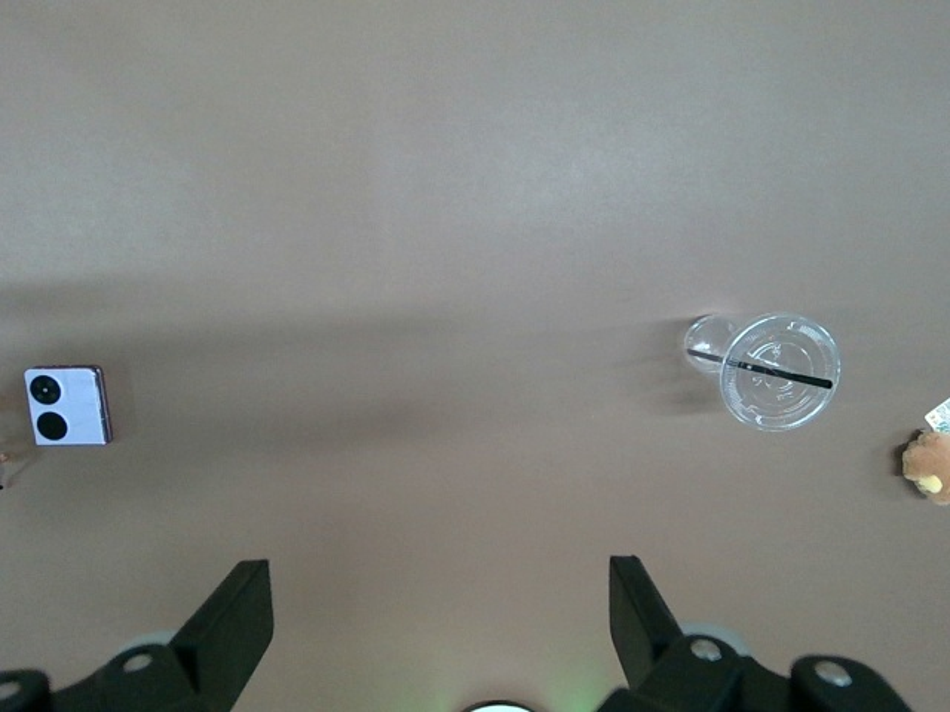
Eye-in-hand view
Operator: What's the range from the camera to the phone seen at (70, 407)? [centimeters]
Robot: 60
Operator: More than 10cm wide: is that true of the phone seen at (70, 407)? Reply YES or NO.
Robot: NO
